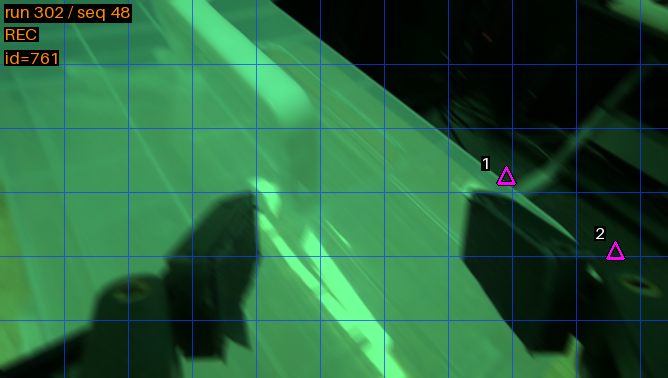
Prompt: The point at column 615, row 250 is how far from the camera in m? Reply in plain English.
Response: The depth at the point at column 615, row 250 is 1.3 meters.

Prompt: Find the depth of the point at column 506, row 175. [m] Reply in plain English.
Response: The camera is separated from the point at column 506, row 175 by 1.5 meters.

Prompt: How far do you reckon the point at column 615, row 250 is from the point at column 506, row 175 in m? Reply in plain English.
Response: The point at column 615, row 250 and the point at column 506, row 175 are 0.5 meters apart.

